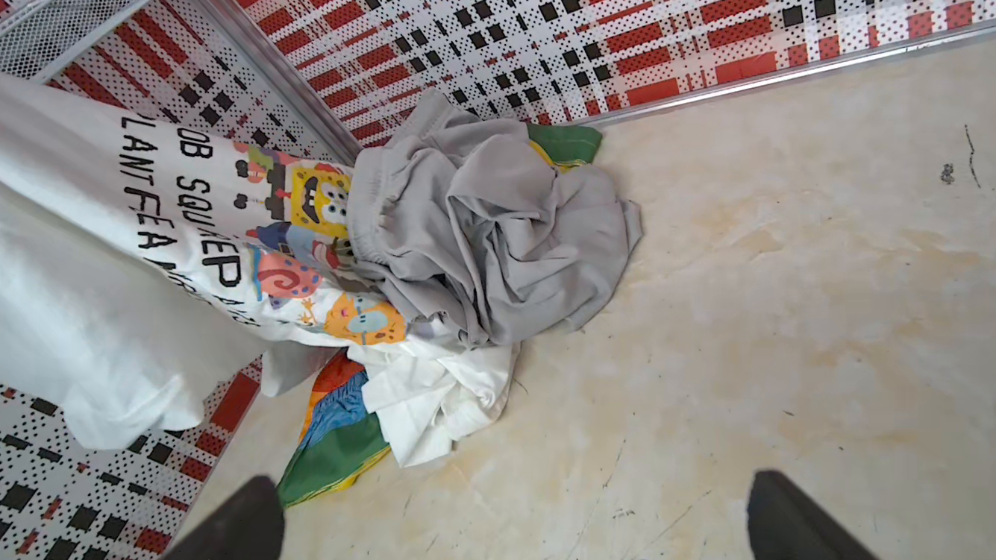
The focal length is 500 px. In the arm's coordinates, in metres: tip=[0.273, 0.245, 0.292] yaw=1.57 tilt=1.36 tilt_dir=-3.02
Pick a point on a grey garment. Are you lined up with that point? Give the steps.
Grey garment: pixel (494, 242)
Going straight down, the gripper lands: below the image
Error right in the image ≈ -0.117 m
Error up in the image ≈ 0.299 m
Image right, in the arm's axes = (cos(yaw), sin(yaw)) = (cos(1.57), sin(1.57)) = (0.001, 1.000)
Image up, in the arm's axes = (-sin(yaw), cos(yaw)) = (-1.000, 0.001)
Move = error right × image right + error up × image up = -0.117 × (0.001, 1.000) + 0.299 × (-1.000, 0.001) = (-0.299, -0.117) m
Target = tip + move = (0.273, 0.245) + (-0.299, -0.117) = (-0.026, 0.128) m
Length of the move = √((-0.299)² + (-0.117)²) = 0.321 m
Lined up (within 0.02 m)? 0.321 ≥ 0.02, so no
